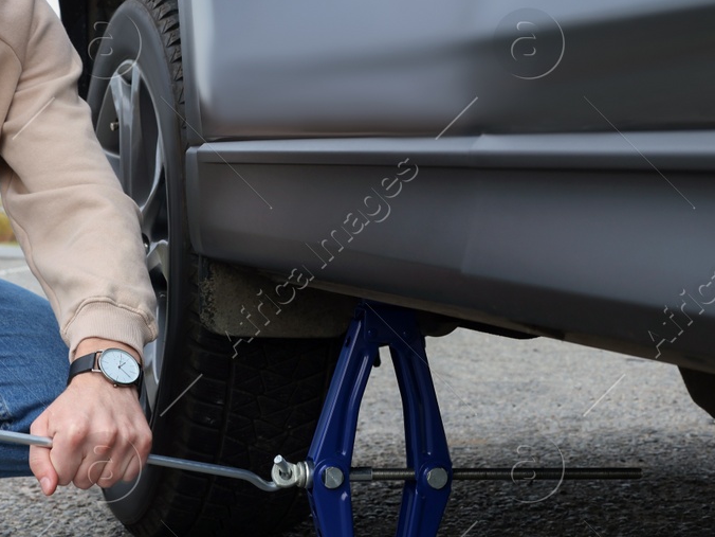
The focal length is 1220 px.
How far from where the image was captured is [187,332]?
1462mm

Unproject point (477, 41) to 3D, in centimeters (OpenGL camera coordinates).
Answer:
(9, 17, -92)

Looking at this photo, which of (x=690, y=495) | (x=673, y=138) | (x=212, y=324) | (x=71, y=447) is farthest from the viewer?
(x=690, y=495)

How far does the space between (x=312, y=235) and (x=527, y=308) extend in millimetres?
299

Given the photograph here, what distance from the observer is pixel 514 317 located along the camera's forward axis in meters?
0.94

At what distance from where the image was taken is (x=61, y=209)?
144 cm

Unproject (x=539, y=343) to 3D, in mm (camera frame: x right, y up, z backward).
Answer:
(601, -247, -4037)

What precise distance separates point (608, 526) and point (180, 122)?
0.88 metres

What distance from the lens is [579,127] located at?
0.85 metres

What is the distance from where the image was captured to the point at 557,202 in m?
0.87

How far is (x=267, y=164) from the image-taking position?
122 cm

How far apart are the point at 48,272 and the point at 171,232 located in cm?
15

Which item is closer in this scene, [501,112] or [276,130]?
[501,112]

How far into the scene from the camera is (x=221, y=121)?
4.22 feet

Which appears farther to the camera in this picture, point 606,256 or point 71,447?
point 71,447

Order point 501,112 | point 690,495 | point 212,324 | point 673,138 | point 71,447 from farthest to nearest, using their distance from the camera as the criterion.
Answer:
point 690,495 > point 212,324 > point 71,447 > point 501,112 > point 673,138

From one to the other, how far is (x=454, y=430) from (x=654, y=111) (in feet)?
5.96

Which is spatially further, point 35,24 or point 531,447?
point 531,447

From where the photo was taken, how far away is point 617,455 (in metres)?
2.31

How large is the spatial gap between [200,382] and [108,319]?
0.20 meters

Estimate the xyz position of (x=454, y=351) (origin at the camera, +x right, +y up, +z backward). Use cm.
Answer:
(30, -25, -376)

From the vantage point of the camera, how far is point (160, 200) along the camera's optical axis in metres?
1.60

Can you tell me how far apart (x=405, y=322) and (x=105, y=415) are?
1.10 feet
